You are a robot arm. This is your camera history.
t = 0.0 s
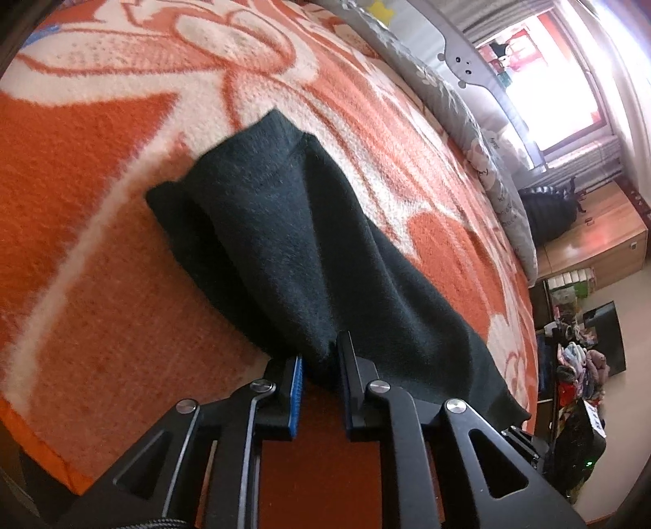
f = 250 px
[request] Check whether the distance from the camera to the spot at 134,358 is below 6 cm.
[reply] no
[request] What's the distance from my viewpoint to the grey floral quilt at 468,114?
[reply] 75.8 cm
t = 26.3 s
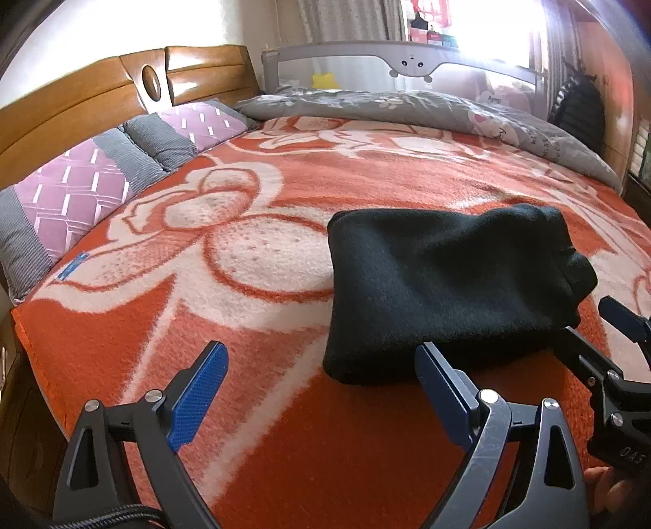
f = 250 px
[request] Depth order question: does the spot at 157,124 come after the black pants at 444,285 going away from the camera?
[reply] yes
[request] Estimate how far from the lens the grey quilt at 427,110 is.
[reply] 73.2 cm
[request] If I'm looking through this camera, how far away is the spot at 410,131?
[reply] 74.9 cm
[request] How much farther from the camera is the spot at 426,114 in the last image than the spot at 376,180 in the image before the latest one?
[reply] 44.5 cm
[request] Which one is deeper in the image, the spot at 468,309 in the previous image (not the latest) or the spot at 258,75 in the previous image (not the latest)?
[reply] the spot at 468,309 in the previous image (not the latest)
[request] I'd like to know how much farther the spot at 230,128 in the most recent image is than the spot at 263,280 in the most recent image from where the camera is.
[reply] 64.7 cm
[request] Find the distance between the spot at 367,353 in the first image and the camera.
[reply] 15.9 cm
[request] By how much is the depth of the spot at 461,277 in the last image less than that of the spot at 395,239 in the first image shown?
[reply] 12.2 cm
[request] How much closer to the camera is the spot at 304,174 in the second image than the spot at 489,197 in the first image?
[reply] 41.3 cm
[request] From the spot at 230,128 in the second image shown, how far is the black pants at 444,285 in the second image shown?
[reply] 110.1 cm
